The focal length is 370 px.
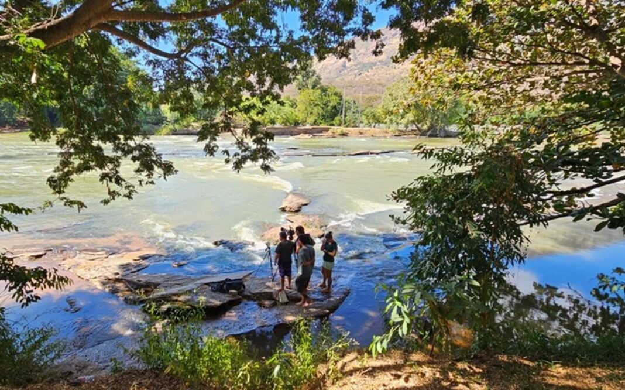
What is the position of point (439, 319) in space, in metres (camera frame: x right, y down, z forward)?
(1.14, 1.12, 3.35)

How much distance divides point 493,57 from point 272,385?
19.5ft

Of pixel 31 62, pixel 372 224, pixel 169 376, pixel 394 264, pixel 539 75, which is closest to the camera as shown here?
pixel 31 62

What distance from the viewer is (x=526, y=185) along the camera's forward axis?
334 centimetres

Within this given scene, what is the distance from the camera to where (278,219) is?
14641 mm

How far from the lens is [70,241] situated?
1205 centimetres

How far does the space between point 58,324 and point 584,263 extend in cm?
1234

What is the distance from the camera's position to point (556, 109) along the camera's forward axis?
6062 mm

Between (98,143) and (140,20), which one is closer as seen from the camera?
(140,20)

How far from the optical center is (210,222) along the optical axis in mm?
14719

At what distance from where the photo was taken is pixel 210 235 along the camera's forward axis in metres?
13.1

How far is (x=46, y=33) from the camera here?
3.96 meters

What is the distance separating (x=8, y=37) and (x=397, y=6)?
4997 mm

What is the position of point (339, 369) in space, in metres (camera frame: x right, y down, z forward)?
(0.31, 2.06, 4.40)

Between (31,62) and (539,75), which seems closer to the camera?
(31,62)

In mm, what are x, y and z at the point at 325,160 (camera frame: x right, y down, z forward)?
(1128, -2984, 31875)

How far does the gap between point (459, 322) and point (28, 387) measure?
4.29 metres

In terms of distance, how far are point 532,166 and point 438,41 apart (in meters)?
2.84

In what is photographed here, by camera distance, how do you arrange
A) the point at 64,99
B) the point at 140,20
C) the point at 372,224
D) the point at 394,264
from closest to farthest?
the point at 140,20, the point at 64,99, the point at 394,264, the point at 372,224

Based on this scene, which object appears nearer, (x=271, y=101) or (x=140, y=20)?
(x=140, y=20)

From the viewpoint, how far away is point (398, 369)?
432 cm

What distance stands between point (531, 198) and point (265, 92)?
6.79 m

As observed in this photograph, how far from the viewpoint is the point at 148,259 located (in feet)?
34.8
